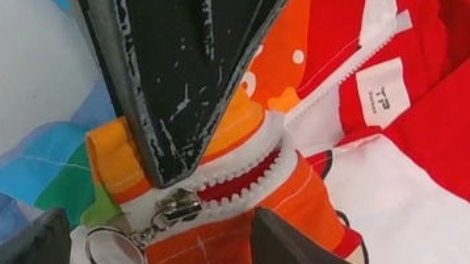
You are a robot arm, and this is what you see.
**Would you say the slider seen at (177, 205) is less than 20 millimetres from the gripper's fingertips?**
yes

